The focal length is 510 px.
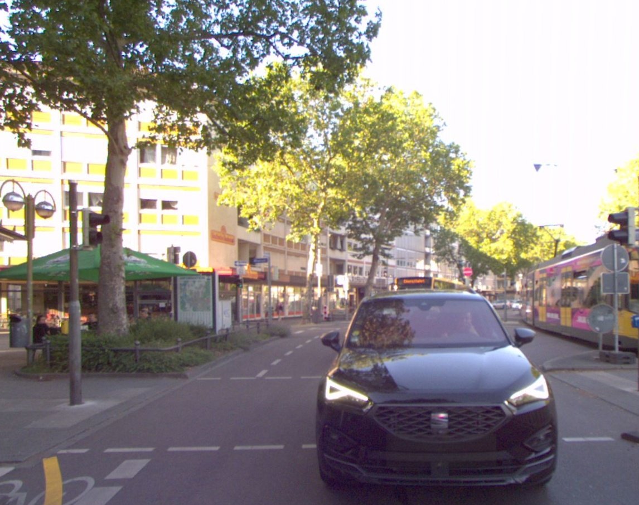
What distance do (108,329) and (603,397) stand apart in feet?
34.2

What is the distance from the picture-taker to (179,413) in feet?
25.1

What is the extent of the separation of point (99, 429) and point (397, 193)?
37.0 meters

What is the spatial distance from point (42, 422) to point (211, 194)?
2747 centimetres

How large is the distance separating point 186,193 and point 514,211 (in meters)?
57.9

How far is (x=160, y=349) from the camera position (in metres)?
11.4

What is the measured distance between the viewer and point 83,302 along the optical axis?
4060 centimetres

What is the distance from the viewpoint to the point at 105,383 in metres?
10.2

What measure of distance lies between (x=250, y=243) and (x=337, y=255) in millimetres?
18402

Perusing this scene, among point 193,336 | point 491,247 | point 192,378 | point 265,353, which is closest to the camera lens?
point 192,378

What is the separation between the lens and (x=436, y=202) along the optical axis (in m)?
44.3

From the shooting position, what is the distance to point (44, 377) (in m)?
10.5

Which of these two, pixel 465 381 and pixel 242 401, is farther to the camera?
pixel 242 401

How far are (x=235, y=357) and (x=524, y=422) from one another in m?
11.1

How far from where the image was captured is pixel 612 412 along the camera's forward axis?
6719 millimetres

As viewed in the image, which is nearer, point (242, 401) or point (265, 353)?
point (242, 401)

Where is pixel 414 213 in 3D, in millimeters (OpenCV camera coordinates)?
(8121, -3172, 42755)

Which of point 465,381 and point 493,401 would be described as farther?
point 465,381

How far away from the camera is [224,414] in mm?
7429

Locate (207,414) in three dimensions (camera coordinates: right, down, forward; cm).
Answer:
(-165, 243, 753)

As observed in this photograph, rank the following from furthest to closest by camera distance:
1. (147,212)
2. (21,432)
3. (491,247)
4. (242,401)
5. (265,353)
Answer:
(491,247), (147,212), (265,353), (242,401), (21,432)

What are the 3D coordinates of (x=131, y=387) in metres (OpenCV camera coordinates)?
(-3.61, 2.63, 9.90)

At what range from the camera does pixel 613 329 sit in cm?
1099
